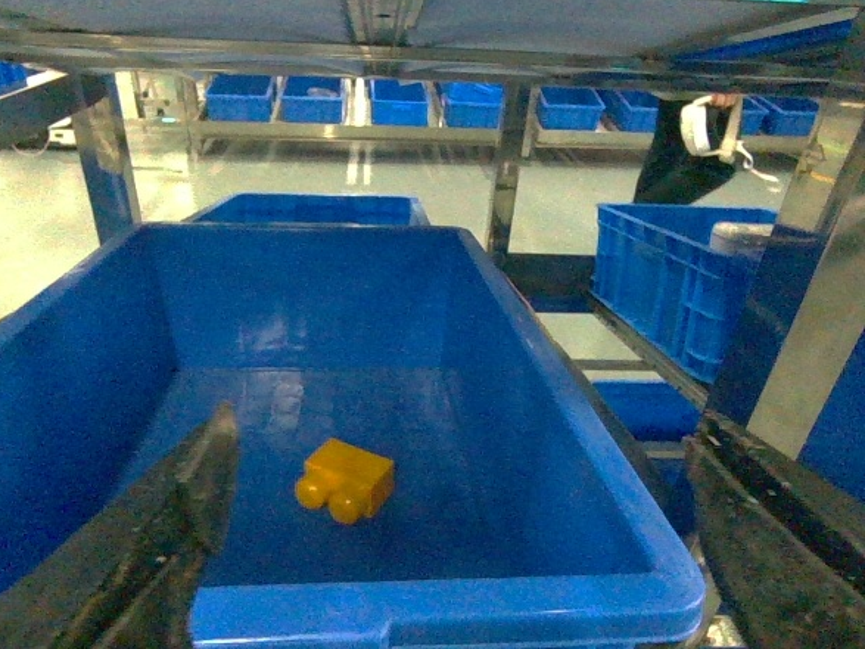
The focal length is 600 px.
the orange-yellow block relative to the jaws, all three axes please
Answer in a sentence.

It's 5.3 cm left, 28.4 cm down and 25.6 cm forward.

